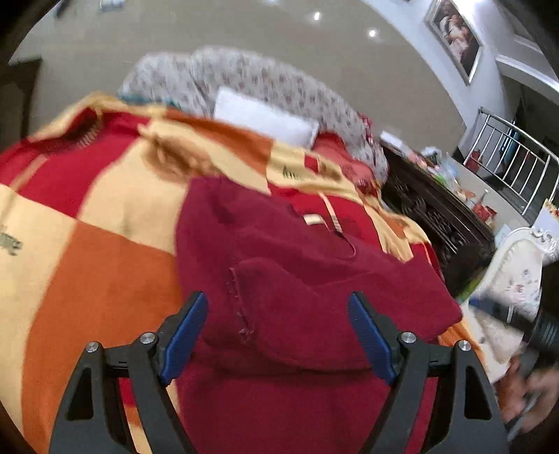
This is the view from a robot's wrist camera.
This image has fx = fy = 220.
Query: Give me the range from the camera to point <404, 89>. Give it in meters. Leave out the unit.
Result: 1.057
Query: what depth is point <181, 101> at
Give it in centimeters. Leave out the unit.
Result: 59.1
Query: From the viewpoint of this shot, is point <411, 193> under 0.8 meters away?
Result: no
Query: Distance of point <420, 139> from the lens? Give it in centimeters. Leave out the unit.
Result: 137.0
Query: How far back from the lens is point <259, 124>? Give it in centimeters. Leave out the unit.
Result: 66.1
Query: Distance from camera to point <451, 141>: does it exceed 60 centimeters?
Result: yes
